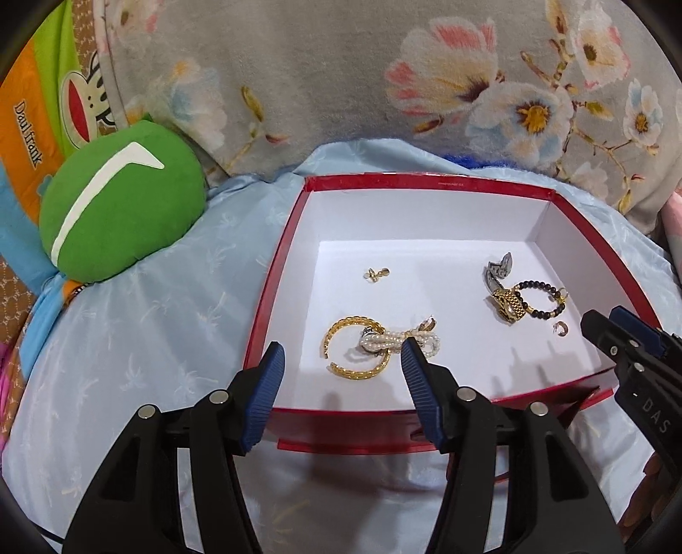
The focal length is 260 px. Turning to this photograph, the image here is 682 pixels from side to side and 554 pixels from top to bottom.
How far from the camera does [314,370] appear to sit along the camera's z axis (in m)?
0.203

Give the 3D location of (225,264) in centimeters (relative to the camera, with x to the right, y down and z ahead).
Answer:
(-14.2, -1.4, 30.2)

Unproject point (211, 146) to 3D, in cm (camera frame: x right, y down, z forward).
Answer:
(-24.1, -24.2, 40.1)

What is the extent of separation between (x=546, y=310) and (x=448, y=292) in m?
0.123

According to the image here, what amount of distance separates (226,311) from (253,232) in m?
0.128

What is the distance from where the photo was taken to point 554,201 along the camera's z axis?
0.820ft

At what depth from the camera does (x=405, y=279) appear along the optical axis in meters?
0.272

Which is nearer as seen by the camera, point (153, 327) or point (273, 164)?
point (153, 327)

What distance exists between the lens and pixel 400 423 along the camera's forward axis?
12.0 cm

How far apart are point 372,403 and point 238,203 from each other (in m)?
0.356

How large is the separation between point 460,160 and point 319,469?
470mm

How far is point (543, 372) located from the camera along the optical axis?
0.175 m

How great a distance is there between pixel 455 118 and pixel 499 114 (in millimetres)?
82

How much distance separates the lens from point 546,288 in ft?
0.786

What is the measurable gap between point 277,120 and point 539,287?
452 mm

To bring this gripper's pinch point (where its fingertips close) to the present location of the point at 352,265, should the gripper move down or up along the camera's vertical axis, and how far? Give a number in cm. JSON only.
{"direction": "up", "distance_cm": 4.7}

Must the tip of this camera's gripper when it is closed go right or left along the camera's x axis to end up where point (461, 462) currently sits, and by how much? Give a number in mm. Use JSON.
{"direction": "right", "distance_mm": 30}

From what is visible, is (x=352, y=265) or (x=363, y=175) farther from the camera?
(x=352, y=265)

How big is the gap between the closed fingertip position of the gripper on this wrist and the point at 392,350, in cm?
9.4

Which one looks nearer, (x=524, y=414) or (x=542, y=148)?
(x=524, y=414)

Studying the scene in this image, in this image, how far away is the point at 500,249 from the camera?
0.298 m

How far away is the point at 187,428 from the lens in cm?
6.3

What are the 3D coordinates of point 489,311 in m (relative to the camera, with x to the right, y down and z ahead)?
(0.149, 0.035, 0.232)

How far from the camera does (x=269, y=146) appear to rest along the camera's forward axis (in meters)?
0.415

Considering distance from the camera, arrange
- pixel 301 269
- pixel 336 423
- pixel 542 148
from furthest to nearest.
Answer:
pixel 542 148
pixel 301 269
pixel 336 423

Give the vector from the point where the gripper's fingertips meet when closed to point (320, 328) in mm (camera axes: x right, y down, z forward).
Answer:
(-18, 12, 102)

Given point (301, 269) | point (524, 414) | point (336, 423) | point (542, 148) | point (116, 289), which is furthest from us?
point (542, 148)
